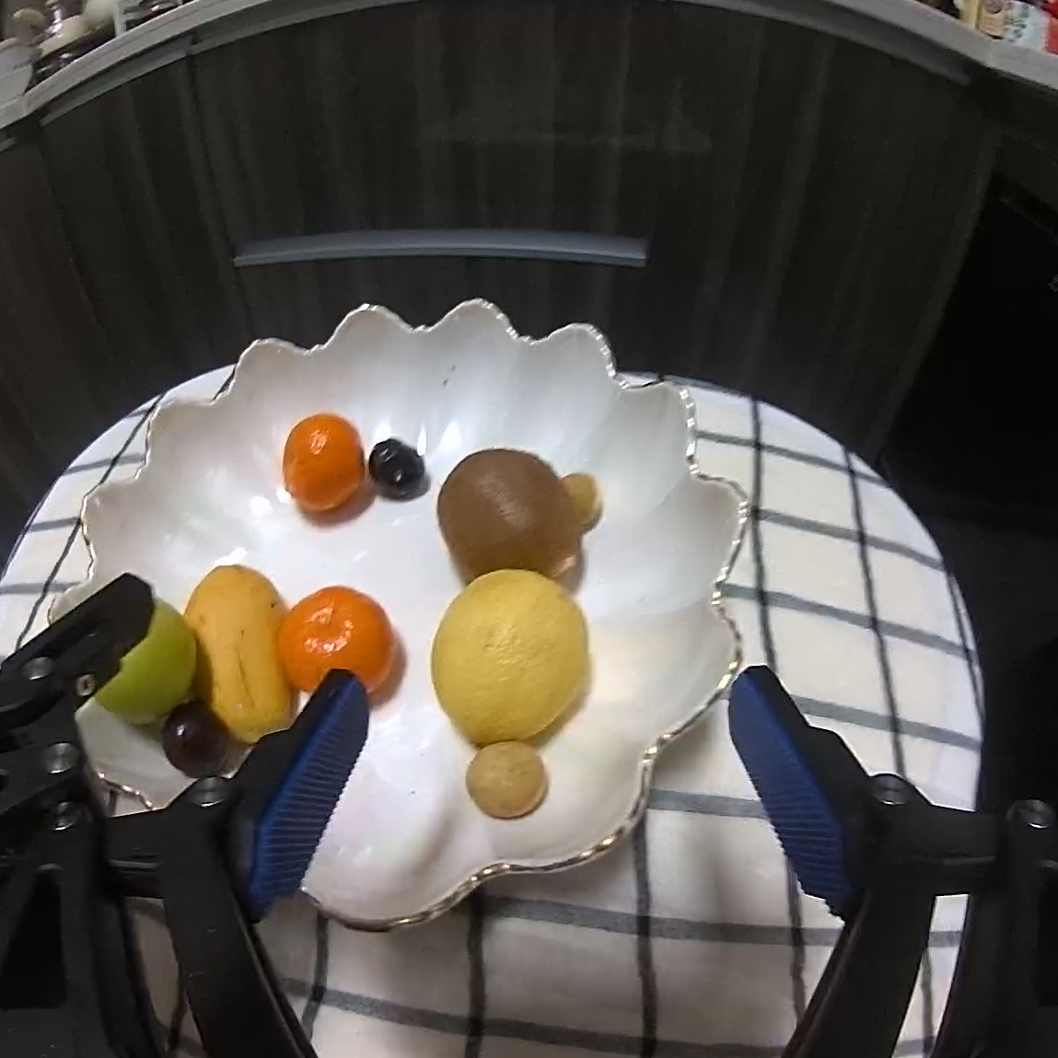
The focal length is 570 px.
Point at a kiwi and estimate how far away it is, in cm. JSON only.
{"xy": [509, 514], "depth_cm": 21.7}
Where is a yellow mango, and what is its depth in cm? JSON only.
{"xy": [238, 654], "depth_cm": 19.4}
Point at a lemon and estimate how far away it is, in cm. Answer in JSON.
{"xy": [509, 654], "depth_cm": 17.7}
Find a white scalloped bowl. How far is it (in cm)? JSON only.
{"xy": [503, 366], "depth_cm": 29.5}
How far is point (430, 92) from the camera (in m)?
0.507
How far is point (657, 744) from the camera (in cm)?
15.8
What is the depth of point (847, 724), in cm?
21.5
